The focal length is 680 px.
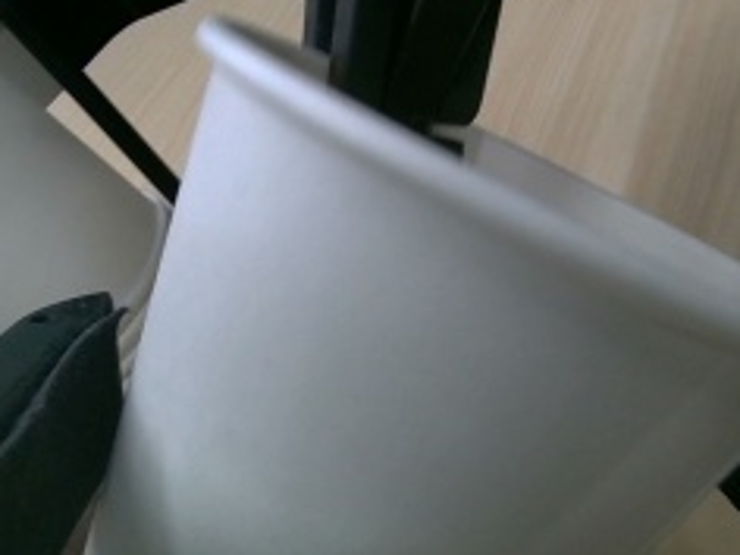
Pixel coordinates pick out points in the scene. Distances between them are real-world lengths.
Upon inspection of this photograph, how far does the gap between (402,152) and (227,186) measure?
25 millimetres

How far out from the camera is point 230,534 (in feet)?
0.216

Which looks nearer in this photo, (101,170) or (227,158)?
(227,158)

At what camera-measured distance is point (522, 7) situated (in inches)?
11.16

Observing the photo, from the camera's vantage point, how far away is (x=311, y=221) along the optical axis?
52mm

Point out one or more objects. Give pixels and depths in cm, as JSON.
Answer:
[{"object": "white paper cup", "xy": [421, 424], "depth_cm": 6.1}]

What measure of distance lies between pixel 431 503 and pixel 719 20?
214 mm

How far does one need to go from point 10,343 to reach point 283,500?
37 mm

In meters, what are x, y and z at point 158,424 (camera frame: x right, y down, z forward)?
(-0.022, 0.016, 0.071)

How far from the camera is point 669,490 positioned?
0.059 m

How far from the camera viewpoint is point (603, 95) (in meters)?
0.222

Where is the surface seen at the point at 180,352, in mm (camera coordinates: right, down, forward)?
(-19, 8, 67)

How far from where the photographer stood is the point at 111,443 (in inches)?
3.30

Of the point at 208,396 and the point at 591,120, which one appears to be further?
the point at 591,120

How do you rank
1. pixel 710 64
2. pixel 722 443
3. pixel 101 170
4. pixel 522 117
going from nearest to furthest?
pixel 722 443 → pixel 101 170 → pixel 710 64 → pixel 522 117

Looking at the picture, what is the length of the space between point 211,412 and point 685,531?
0.339 ft

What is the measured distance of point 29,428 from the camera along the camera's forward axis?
0.066 metres

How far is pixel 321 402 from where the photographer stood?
6.2cm
